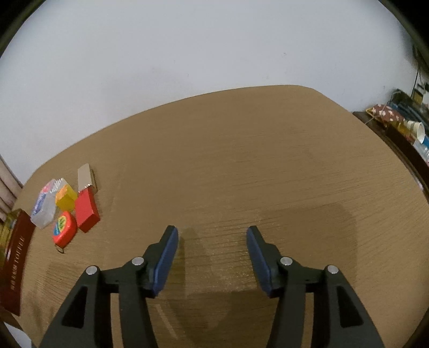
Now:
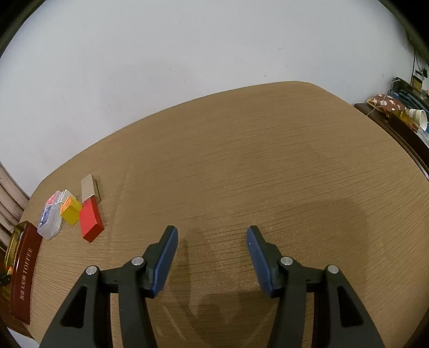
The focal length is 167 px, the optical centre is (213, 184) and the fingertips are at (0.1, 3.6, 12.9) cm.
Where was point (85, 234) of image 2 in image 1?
[80, 224]
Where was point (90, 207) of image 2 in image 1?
[87, 197]
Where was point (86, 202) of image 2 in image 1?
[83, 192]
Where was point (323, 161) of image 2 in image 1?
[319, 166]
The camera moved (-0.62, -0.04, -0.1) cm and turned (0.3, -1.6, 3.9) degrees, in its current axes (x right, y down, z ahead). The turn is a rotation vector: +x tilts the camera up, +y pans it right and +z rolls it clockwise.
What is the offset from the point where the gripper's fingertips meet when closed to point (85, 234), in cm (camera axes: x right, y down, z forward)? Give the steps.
Same point in image 1: (80, 224)
Lens distortion: too large to triangulate
Estimated depth ≈ 16.4 cm
Right of the camera ≈ -17.0 cm
Down from the camera ≈ 6.6 cm
From the fingertips = (right, down, depth) − fingertips = (-17.0, 6.6, 16.4) − (0.1, 3.6, 12.9) = (-17.1, 3.0, 3.5) cm
Between the fingers? no
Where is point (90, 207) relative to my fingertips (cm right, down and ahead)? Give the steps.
Same point in image 1: (87, 197)
Lens distortion: too large to triangulate
Estimated depth ≈ 19.3 cm
Right of the camera ≈ -17.9 cm
Down from the camera ≈ 3.4 cm
From the fingertips = (right, down, depth) − fingertips = (-17.9, 3.4, 19.3) − (0.1, 3.6, 12.9) = (-18.0, -0.2, 6.4) cm
Between the fingers? no
